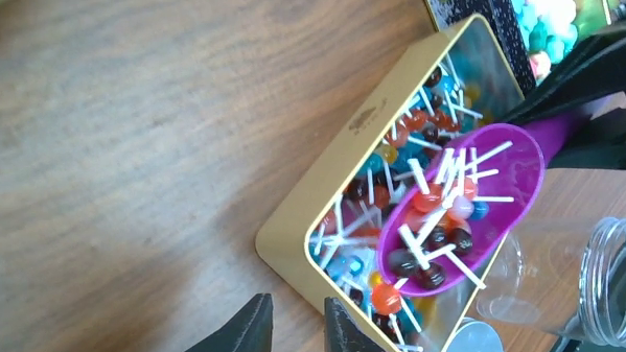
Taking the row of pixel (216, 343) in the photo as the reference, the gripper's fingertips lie above it.
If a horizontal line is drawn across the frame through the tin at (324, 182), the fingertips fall below it.
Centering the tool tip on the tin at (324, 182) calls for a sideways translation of 1.1 centimeters to the right.
